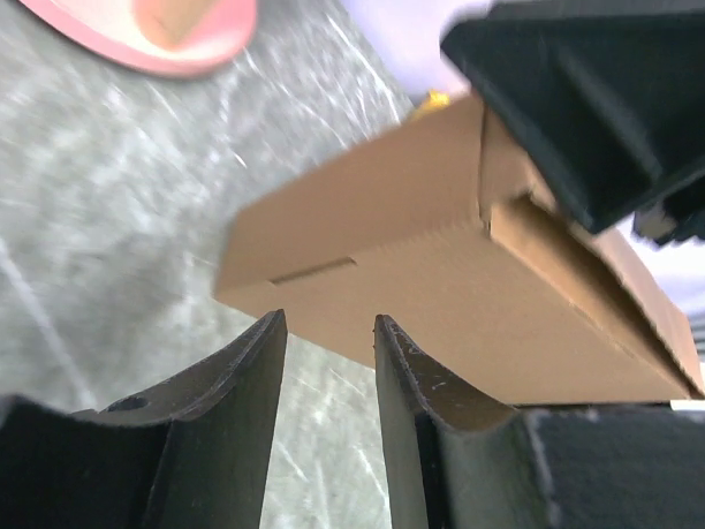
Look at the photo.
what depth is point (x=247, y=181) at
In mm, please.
That's 313 millimetres.

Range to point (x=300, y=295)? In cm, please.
Around 23.5 centimetres.

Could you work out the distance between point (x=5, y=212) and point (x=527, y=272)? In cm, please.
It's about 22.9 centimetres.

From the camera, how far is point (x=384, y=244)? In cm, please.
17.2 centimetres, roughly.

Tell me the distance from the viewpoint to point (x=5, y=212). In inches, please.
It's about 8.0 inches away.

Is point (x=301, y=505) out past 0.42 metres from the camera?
no

